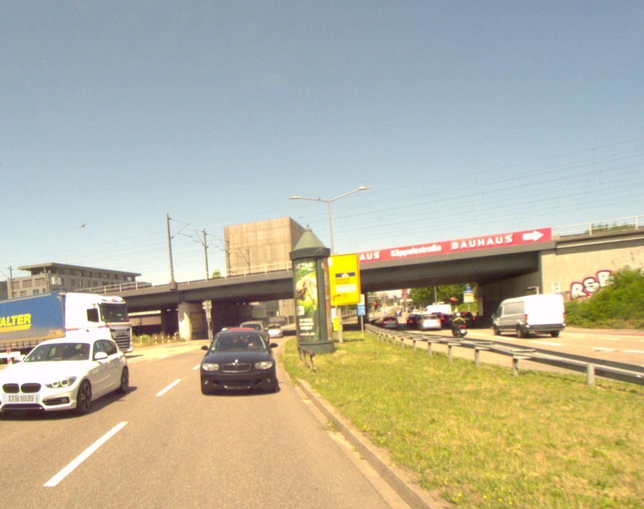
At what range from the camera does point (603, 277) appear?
1614 inches

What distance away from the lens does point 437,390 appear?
33.1 ft

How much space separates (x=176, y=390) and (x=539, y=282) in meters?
38.9

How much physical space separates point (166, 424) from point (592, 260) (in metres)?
41.0

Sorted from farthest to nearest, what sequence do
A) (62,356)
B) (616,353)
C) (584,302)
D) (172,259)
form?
1. (172,259)
2. (584,302)
3. (616,353)
4. (62,356)

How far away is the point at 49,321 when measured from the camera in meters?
23.2

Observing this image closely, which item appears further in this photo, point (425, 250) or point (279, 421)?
point (425, 250)

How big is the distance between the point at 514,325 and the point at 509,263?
14193mm

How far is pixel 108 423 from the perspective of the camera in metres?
7.02

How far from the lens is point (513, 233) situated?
1684 inches

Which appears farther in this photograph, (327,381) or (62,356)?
(327,381)

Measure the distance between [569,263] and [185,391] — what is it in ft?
125

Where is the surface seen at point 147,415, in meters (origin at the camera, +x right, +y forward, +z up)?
(-3.33, 7.80, -3.02)

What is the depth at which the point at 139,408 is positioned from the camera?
8.45 meters

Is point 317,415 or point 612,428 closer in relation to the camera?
point 612,428

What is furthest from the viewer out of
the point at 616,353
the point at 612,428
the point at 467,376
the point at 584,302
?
the point at 584,302

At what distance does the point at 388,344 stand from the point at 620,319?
1761cm

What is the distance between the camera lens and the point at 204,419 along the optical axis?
747 cm

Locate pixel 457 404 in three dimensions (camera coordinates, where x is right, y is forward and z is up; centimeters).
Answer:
(231, 851, -269)

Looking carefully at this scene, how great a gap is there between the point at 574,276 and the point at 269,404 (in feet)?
125

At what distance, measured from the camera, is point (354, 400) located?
8.42 metres

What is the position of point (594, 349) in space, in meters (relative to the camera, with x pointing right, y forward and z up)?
(11.12, 22.24, -4.28)

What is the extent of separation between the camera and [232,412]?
8.15 meters
